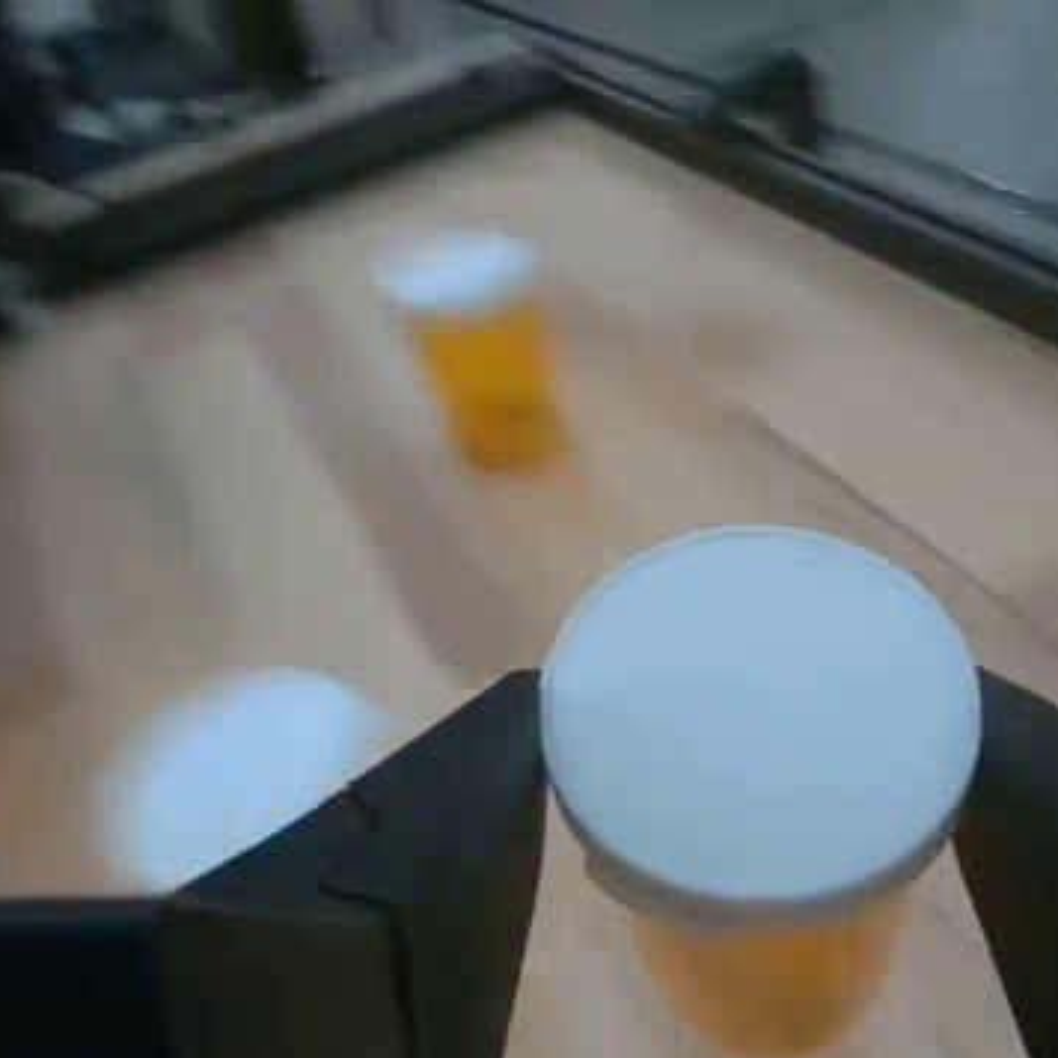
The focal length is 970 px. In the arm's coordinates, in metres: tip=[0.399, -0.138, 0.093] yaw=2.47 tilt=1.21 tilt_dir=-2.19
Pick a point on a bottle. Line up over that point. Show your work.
Bottle: pixel (759, 756)
Where the gripper would land: (749, 708)
Gap right in the image ≈ 0.000 m
Gap up in the image ≈ -0.015 m
Image right, in the arm's axes = (cos(yaw), sin(yaw)) = (cos(2.47), sin(2.47)) = (-0.783, 0.622)
Image up, in the arm's axes = (-sin(yaw), cos(yaw)) = (-0.622, -0.783)
Move = gap right * image right + gap up * image up = 0.000 * (-0.783, 0.622) + (-0.015) * (-0.622, -0.783) = (0.009, 0.012) m
Target = tip + move = (0.399, -0.138) + (0.009, 0.012) = (0.408, -0.126) m
Distance to move = sqrt(0.009^2 + 0.012^2) = 0.015 m
Lined up already (within 0.02 m)? 0.015 < 0.02, so yes
